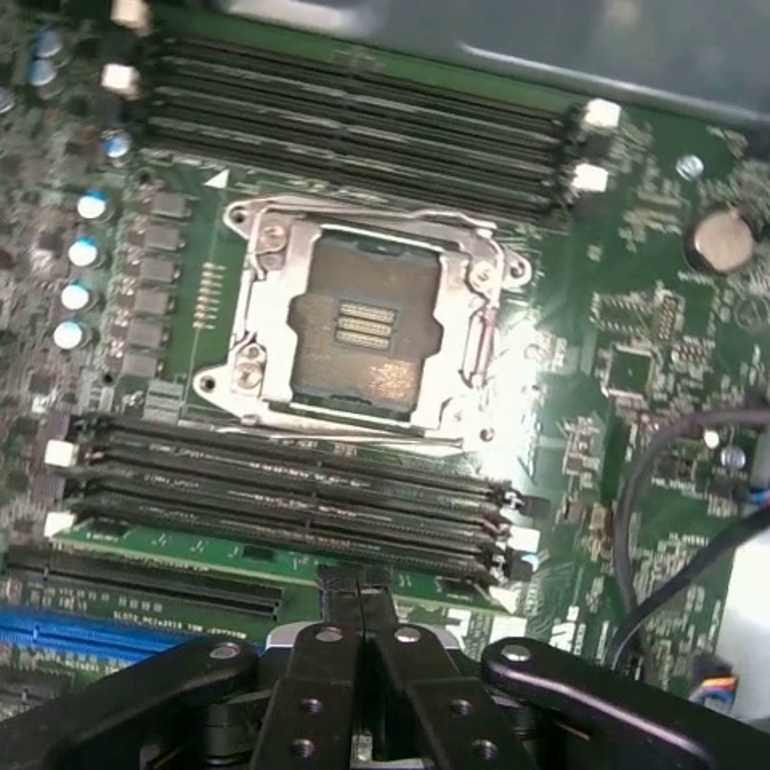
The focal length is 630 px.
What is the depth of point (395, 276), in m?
0.207
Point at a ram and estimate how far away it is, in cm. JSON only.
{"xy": [220, 551], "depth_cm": 19.6}
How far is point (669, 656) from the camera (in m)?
0.219
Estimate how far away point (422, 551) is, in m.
0.210
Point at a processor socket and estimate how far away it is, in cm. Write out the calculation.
Position in the image: (353, 328)
Edges: (349, 436), (375, 211)
Size in pixels = sqrt((375 - 349)^2 + (436 - 211)^2) = 226 px
Physical size ≈ 7.4 cm
Distance = focal length * physical size / size in pixels = 630 * 7.4 / 226 = 20.6 cm
